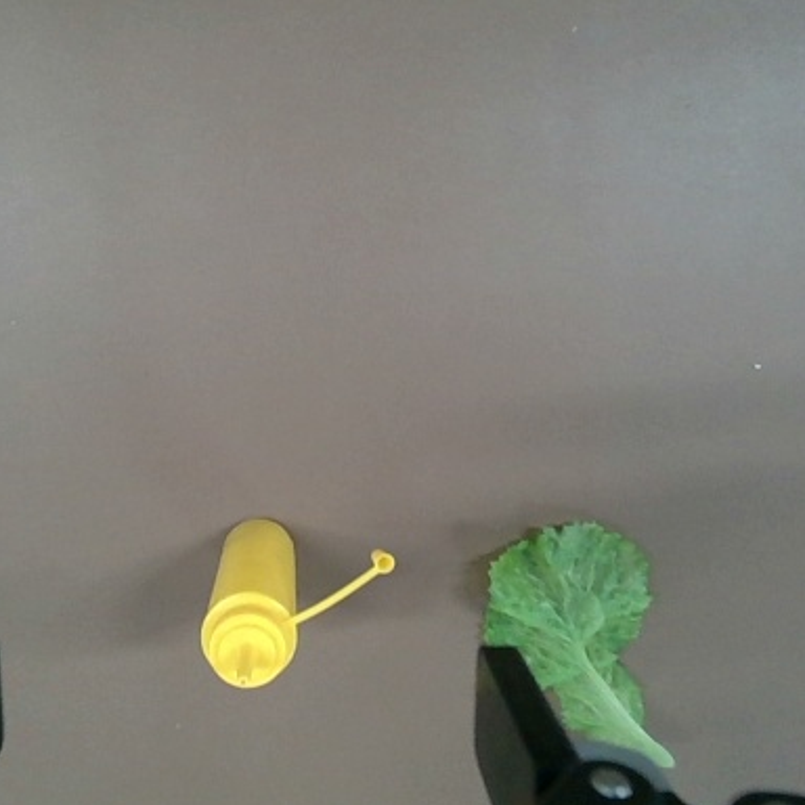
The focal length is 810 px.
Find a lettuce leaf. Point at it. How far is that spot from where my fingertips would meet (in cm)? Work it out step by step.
Where the fingertips would meet: at (245, 663), depth ≈ 16.4 cm
Lettuce leaf: at (577, 617), depth ≈ 52.4 cm
Forward = object depth - fingertip depth = 52.4 - 16.4 = 36.0 cm
Right of the fingertips ≈ 19.2 cm
Down from the fingertips ≈ 10.2 cm
Total distance = √(forward² + right² + down²) = √(36.0² + 19.2² + 10.2²) = 42.1 cm
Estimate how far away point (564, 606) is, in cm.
52.5
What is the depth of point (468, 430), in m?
0.531
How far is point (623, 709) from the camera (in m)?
0.521
